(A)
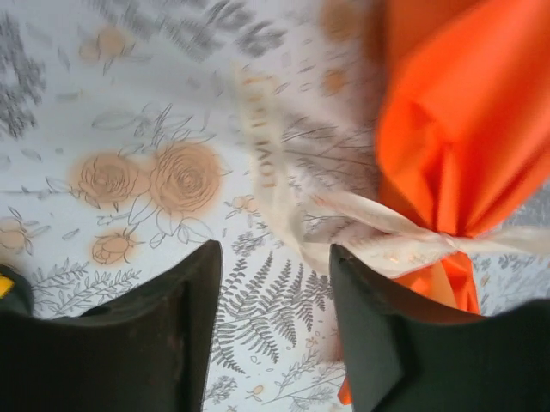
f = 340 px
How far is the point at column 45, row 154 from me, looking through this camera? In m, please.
About 0.161 m
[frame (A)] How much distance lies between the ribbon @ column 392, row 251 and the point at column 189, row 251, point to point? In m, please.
About 0.140 m
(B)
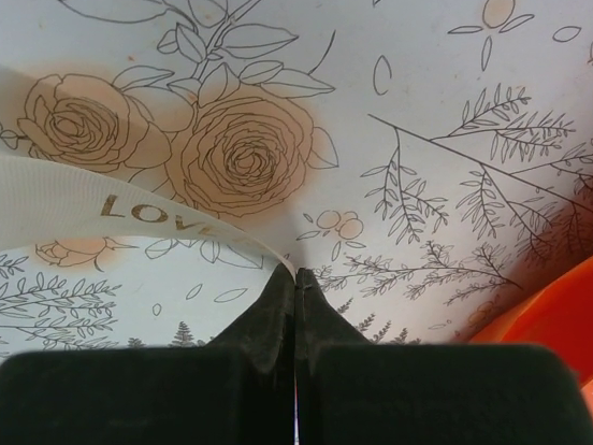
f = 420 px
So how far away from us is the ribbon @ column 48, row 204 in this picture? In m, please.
About 0.110 m
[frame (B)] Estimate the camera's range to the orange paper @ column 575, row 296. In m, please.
About 0.162 m
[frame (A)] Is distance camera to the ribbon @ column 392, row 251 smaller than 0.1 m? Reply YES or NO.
NO
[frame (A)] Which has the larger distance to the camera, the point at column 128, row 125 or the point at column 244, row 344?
The point at column 244, row 344
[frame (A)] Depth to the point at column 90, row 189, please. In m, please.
About 0.175 m
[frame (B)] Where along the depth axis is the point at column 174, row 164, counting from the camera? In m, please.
About 0.114 m
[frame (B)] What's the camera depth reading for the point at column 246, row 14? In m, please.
About 0.094 m
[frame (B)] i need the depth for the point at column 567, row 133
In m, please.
About 0.144 m
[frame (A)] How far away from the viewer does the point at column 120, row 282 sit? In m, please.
About 0.196 m
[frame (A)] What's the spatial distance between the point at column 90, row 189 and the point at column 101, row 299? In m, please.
About 0.065 m
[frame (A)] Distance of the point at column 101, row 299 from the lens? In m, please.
About 0.193 m
